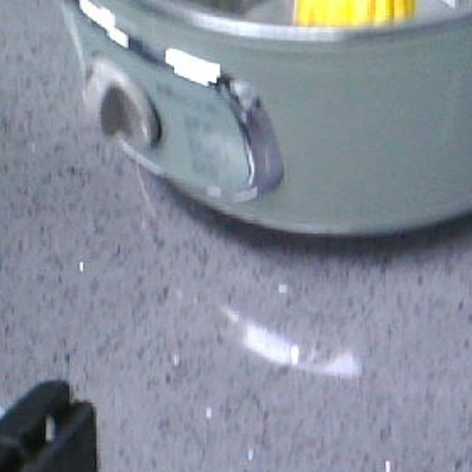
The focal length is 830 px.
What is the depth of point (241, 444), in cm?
32.6
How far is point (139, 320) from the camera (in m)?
0.361
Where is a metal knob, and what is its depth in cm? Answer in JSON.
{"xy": [115, 95], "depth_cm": 31.0}
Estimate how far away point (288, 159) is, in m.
0.302
